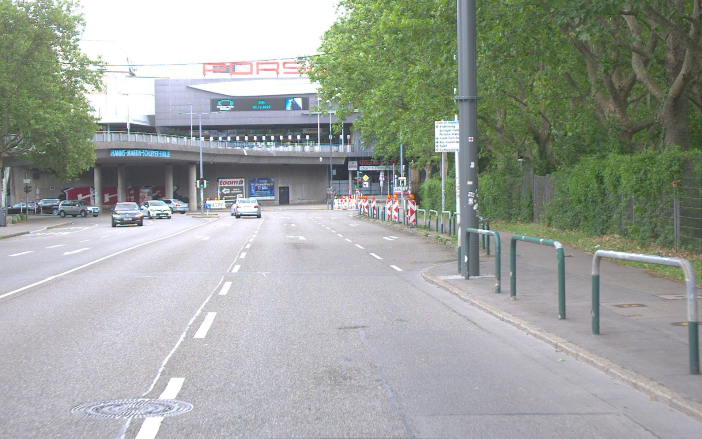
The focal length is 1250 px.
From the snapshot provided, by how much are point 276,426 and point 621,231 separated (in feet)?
88.8

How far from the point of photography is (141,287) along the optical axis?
21.2m

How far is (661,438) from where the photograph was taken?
808 centimetres

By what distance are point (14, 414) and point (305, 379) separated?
8.79 feet

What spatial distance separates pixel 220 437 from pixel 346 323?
7254 millimetres

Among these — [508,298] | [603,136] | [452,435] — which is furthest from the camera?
[603,136]

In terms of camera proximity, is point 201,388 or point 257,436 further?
point 201,388

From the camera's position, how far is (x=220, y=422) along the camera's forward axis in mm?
8551

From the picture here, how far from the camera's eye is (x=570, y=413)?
9089 mm

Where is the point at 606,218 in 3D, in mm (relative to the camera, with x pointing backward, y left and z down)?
(-36274, -7446, 115)

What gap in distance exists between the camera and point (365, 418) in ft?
28.9

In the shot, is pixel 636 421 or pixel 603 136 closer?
pixel 636 421

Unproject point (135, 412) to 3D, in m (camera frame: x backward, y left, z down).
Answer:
(-8.92, 1.52, 1.40)

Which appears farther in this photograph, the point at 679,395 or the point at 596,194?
the point at 596,194

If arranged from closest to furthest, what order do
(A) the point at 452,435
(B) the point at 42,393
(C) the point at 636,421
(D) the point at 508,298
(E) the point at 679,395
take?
(A) the point at 452,435
(C) the point at 636,421
(E) the point at 679,395
(B) the point at 42,393
(D) the point at 508,298

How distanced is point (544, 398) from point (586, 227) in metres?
32.5

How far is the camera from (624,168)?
32.8 metres

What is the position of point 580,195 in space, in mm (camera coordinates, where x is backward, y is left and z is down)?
(-42702, -7899, -671)

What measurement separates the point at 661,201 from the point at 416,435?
70.2ft

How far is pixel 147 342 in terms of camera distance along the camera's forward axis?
43.3 ft

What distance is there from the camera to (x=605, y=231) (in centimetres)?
3601

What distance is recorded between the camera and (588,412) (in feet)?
29.3

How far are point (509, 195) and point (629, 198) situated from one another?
79.6 ft
